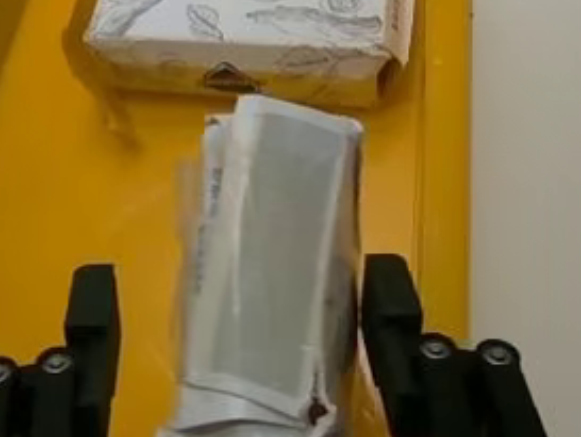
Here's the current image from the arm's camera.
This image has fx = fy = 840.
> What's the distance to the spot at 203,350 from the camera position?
Roughly 14.2 cm
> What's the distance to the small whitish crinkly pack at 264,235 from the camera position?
Roughly 14.6 cm
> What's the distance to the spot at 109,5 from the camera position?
Roughly 25.5 cm
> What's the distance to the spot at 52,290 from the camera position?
Roughly 26.1 cm
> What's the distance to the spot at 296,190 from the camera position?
Roughly 15.0 cm
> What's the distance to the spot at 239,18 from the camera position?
Roughly 24.5 cm
